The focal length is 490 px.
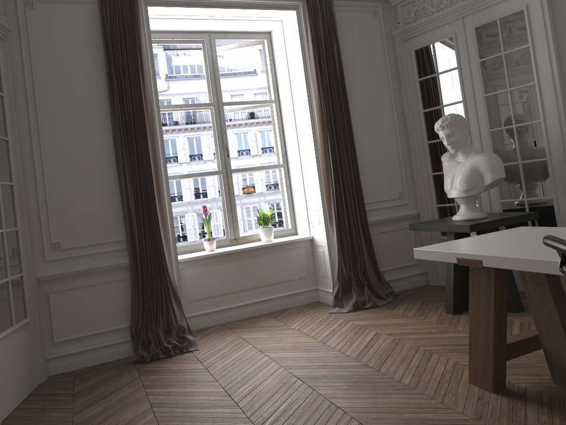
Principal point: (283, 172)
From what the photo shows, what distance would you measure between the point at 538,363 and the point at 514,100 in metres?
2.41

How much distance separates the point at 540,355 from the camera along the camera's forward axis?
296 cm

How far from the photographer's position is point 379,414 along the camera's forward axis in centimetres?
248

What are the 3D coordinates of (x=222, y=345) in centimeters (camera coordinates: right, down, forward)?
(-50, 142, 402)

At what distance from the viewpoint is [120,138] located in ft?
13.5

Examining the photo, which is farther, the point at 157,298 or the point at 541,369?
the point at 157,298

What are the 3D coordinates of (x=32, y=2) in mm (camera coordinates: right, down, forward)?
(-2064, -1404, 4032)

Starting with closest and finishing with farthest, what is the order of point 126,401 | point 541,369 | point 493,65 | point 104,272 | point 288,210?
point 541,369
point 126,401
point 104,272
point 493,65
point 288,210

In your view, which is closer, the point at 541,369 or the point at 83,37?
the point at 541,369

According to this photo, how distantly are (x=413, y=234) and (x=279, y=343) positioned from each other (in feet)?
6.95

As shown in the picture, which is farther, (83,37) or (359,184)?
(359,184)

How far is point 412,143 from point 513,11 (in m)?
1.59

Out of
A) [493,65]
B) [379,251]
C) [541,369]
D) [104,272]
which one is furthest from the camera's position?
[379,251]

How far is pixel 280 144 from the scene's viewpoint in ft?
18.1

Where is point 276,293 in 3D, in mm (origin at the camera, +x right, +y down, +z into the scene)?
(-71, 1235, 5001)

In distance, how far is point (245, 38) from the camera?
5.46 m

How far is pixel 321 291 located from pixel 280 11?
9.59 feet

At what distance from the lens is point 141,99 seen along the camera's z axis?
4.23 meters

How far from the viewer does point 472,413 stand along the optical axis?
2374 mm

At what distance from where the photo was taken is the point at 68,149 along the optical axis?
405 centimetres

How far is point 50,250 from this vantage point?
12.9ft

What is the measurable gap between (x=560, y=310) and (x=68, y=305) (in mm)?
3478

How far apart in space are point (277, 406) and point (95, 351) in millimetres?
1939
